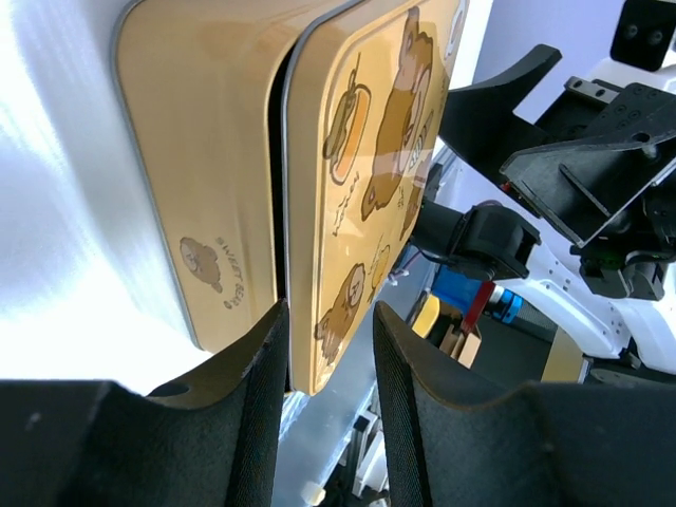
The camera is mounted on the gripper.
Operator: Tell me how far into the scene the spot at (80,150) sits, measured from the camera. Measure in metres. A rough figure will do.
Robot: 0.13
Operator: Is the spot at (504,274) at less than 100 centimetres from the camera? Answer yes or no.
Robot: Yes.
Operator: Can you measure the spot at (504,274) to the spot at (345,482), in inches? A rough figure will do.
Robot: 31
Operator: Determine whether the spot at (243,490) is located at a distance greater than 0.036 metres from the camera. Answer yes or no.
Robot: Yes.
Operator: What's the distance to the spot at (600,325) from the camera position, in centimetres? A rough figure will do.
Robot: 50
